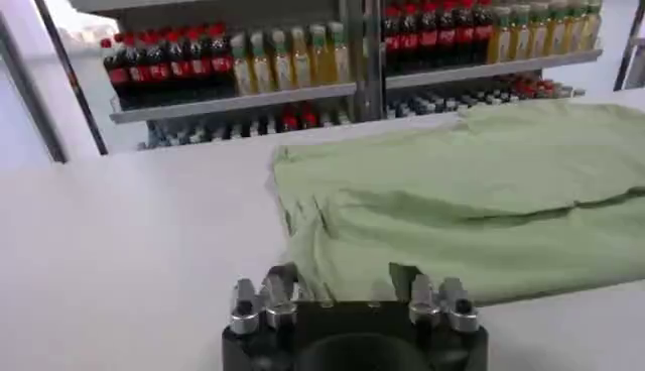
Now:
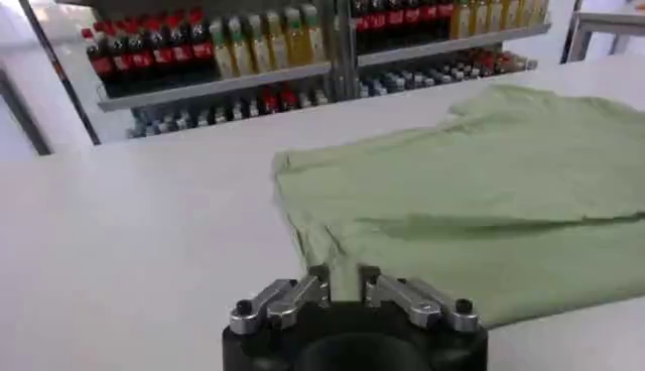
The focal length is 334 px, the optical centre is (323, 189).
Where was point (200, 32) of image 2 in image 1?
[220, 46]
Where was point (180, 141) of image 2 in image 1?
[174, 158]
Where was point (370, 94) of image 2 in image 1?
[396, 116]
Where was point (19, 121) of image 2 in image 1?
[40, 130]
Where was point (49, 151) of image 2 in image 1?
[65, 159]
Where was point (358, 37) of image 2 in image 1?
[387, 59]
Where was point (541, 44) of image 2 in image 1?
[583, 75]
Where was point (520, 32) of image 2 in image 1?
[566, 59]
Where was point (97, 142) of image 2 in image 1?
[104, 152]
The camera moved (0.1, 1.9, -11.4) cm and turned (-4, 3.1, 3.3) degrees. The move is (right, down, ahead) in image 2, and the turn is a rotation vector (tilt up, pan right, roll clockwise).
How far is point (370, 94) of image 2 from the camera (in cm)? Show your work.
In image 1: (396, 116)
Lens distortion: small
Without the rotation = (396, 116) rotated by (4, -3.1, -3.3) degrees = (373, 88)
Shift in y = 88 - 94 = -6 px, too small to triangulate
Depth by eye ≈ 149.0 cm
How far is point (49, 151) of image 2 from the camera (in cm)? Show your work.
In image 1: (65, 159)
Lens distortion: small
Without the rotation = (65, 159) rotated by (4, -3.1, -3.3) degrees = (31, 150)
Shift in x = 31 - 49 = -18 px
Pixels from centre = 31 - 323 = -292 px
Depth = (focal length · move right - pixels from centre · move ahead) / shift = (334 · 0.1 - (-292) · (-11.4)) / (-18) = (33.4 - 3328.8) / (-18) = -3295.4 / (-18) = 183.1 cm
